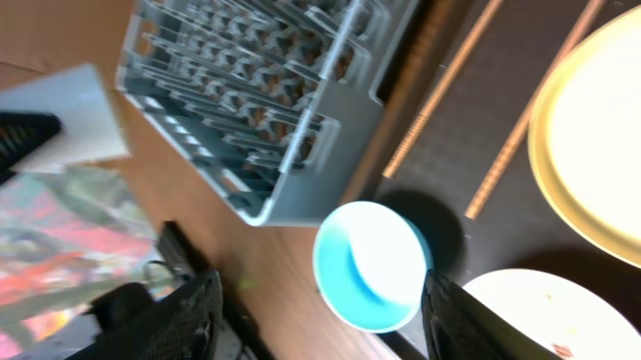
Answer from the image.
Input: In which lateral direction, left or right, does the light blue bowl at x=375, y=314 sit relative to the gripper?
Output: Confirmed: right.
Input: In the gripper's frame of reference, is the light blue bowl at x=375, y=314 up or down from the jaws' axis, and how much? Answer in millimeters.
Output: The gripper should go 179mm down.
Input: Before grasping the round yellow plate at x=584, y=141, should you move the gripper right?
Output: Yep
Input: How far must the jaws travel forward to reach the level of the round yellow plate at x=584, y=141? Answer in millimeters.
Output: Around 163mm forward.
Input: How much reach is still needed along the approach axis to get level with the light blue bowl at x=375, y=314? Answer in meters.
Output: 0.160m from the fingertips.
